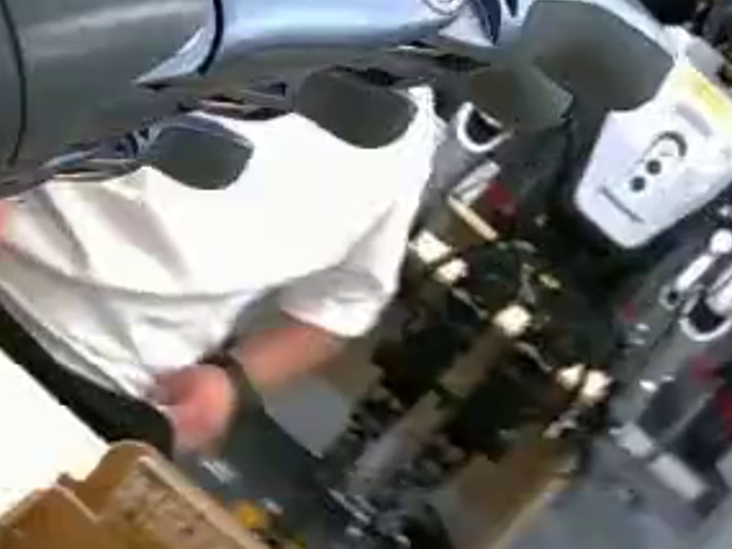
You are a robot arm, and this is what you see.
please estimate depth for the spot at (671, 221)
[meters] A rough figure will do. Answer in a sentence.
Judging by eye, the spot at (671, 221) is 1.9 m from the camera.
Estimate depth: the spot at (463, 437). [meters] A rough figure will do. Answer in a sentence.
From the viewpoint of this photo, the spot at (463, 437) is 2.1 m away.
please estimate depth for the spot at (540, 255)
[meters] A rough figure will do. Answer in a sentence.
The distance from the camera to the spot at (540, 255) is 2.1 m.
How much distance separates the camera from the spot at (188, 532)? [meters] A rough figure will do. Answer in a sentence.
In camera coordinates, the spot at (188, 532) has a depth of 0.3 m.
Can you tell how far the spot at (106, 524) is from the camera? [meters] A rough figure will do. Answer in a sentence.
The distance between the lens and the spot at (106, 524) is 0.3 m.
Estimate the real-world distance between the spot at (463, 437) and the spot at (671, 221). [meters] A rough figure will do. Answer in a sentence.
A string stretched from the spot at (463, 437) to the spot at (671, 221) would measure 0.6 m.
